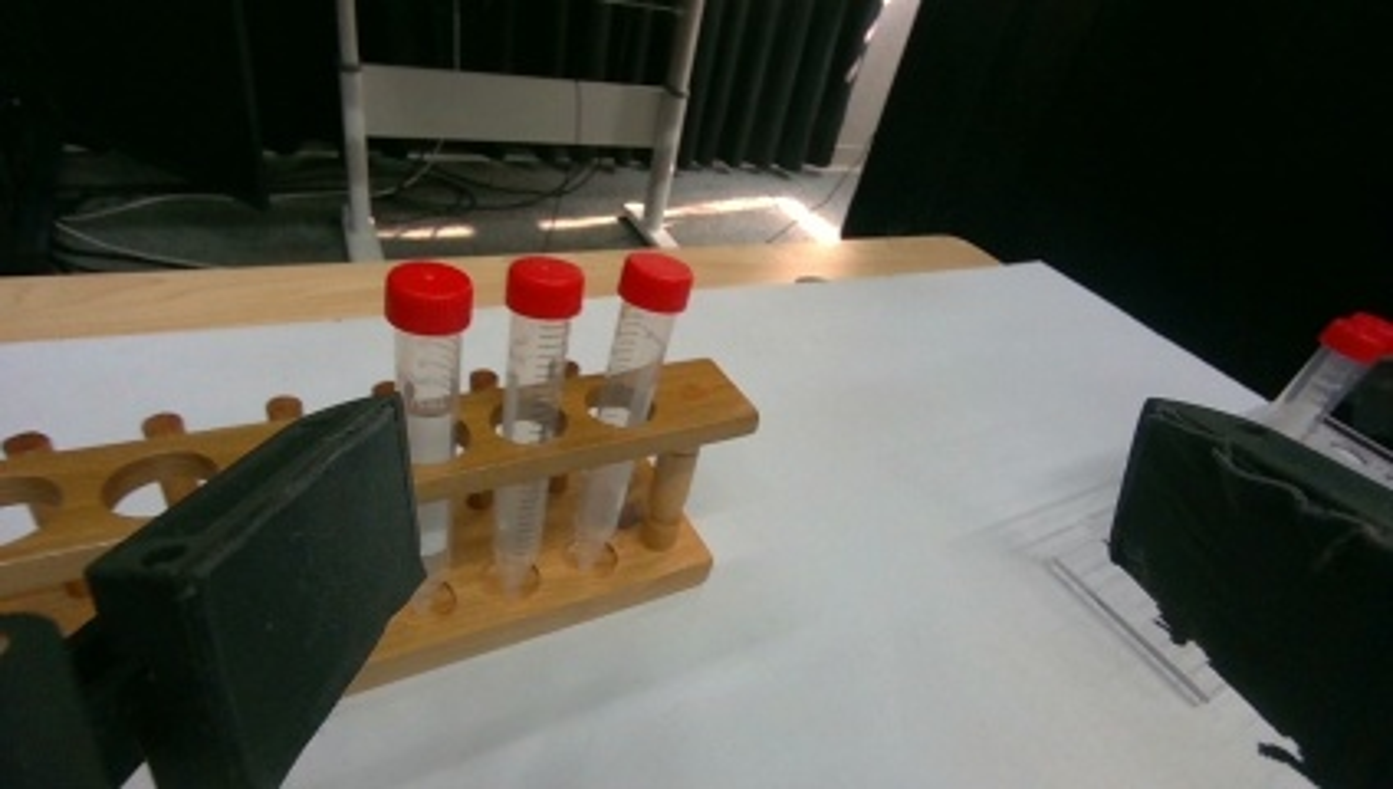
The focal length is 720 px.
With the wrist camera held in place, toward which side should the wooden rack located at (73,484) be moved to centre it horizontally in the image?

Right

Would a person carrying the red cap located at (428,287) over to the wooden rack located at (73,484) have to move it toward the right or the left side of the photo?

Left

Compared with the red cap located at (428,287), which side is the red-capped test tube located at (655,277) on in the image, left or right?

Right

To put the wooden rack located at (73,484) at the red cap located at (428,287), which way in the frame must it move? Answer with up or down.

Up

Is the measured width of the red cap located at (428,287) above 0.8 cm? Answer yes or no.

Yes

is the red-capped test tube down or up from the wooden rack located at (73,484) in the photo? one word answer

Up

